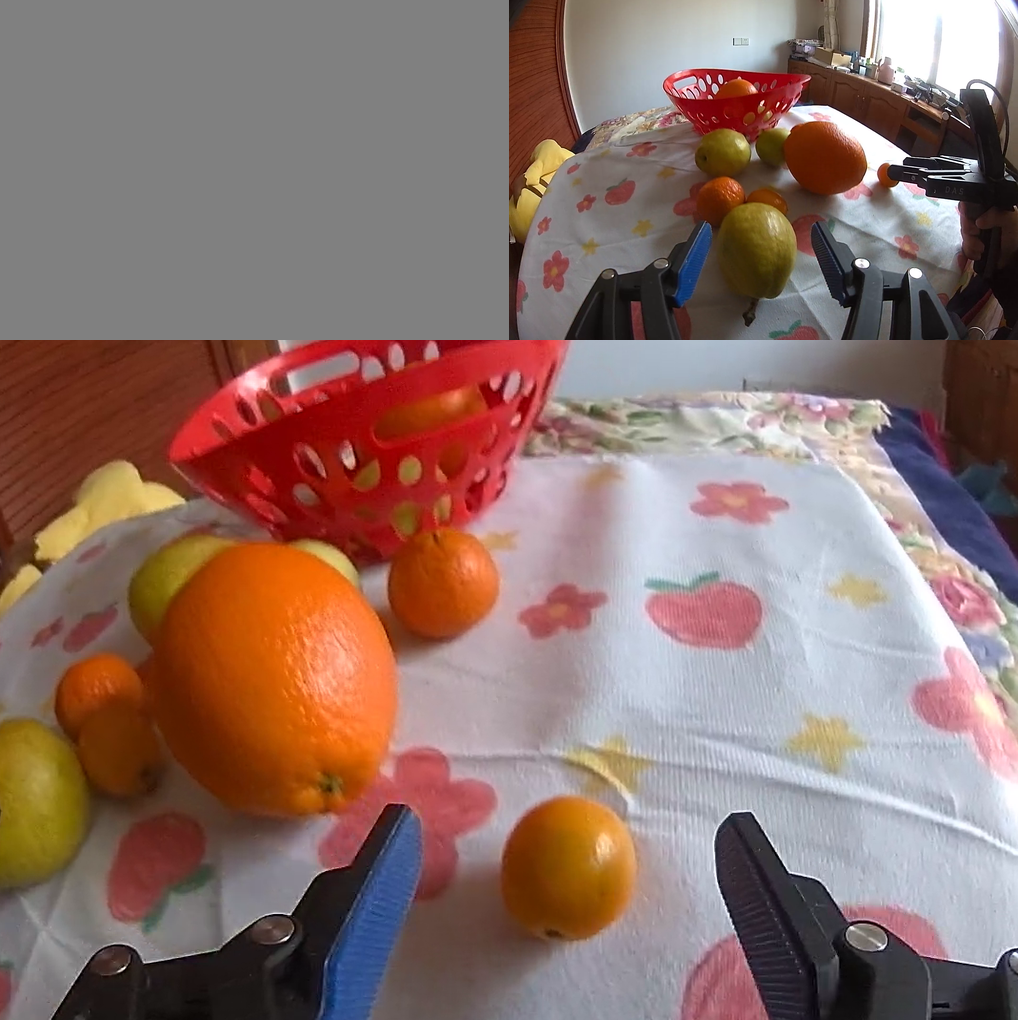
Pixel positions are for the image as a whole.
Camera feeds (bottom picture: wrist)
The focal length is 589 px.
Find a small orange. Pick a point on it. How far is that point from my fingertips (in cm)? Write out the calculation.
Where the fingertips would meet: at (574, 826), depth ≈ 12.9 cm
Small orange: at (570, 866), depth ≈ 12.5 cm
Forward = object depth - fingertip depth = 12.5 - 12.9 = -0.4 cm
Right of the fingertips ≈ -0.1 cm
Down from the fingertips ≈ 0.8 cm
Total distance = √(forward² + right² + down²) = √((-0.4)² + (-0.1)² + 0.8²) = 0.9 cm
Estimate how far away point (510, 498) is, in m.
0.330
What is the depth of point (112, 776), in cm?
16.7
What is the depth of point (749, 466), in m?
0.341
